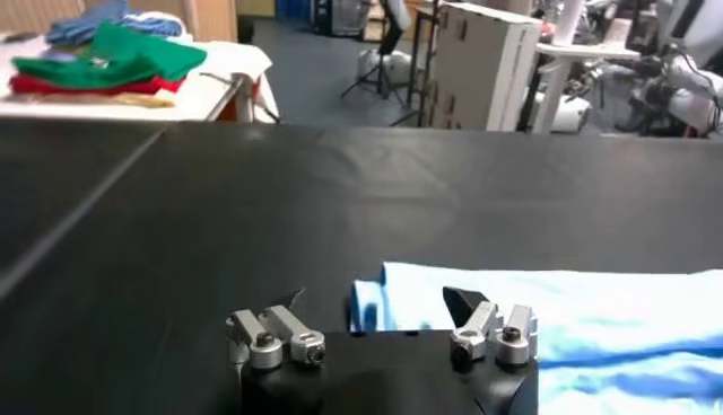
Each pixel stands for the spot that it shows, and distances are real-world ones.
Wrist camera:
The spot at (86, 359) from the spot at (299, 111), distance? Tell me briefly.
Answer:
About 2820 mm.
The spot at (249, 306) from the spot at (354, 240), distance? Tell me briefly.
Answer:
About 108 mm.
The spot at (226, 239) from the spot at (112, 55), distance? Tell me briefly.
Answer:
About 588 mm.
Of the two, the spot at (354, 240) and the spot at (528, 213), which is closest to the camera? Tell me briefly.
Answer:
Pretty sure it's the spot at (354, 240).
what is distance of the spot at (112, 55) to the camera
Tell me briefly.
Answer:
About 683 mm from the camera.
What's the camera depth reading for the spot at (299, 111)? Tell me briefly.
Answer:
2892 mm, roughly.
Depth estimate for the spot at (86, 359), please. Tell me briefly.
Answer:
About 222 mm from the camera.
